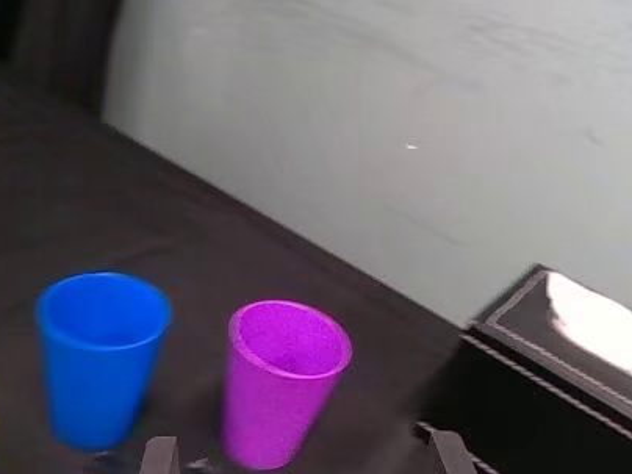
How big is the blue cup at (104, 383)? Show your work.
Actual size ≈ 9.5 cm
Edges: (104, 272), (104, 448)
Size in the image = 448 − 272 = 176 px
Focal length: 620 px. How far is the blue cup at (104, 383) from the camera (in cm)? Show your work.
Depth = focal length × actual size ÷ size in the image = 620 × 9.5 ÷ 176 = 33.5 cm
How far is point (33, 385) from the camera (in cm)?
36.7
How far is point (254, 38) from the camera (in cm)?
88.9
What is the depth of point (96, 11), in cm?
89.6
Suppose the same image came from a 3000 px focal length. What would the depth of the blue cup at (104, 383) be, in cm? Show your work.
Depth = focal length × actual size ÷ size in the image = 3000 × 9.5 ÷ 176 = 161.9 cm
